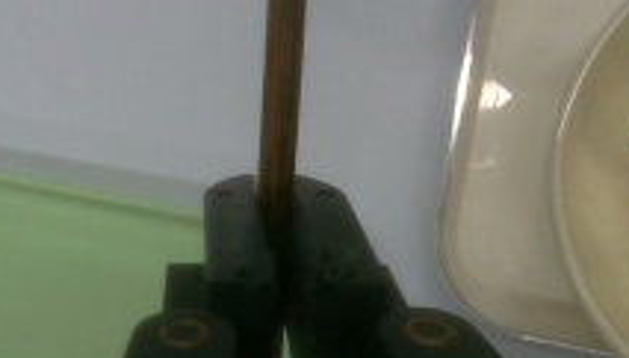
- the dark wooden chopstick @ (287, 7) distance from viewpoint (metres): 0.091
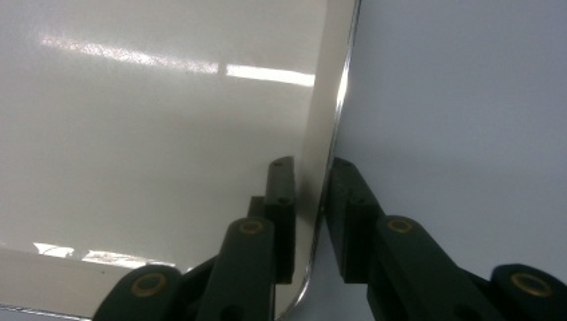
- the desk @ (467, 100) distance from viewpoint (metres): 0.114
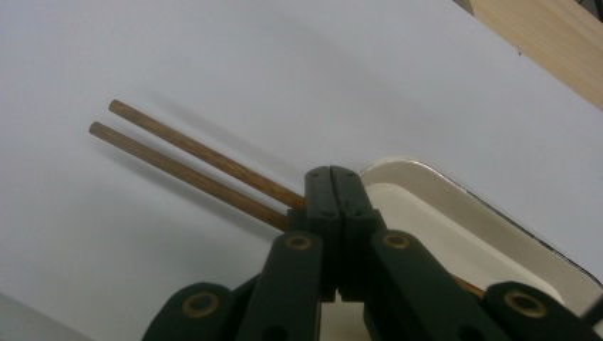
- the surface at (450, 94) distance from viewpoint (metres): 0.164
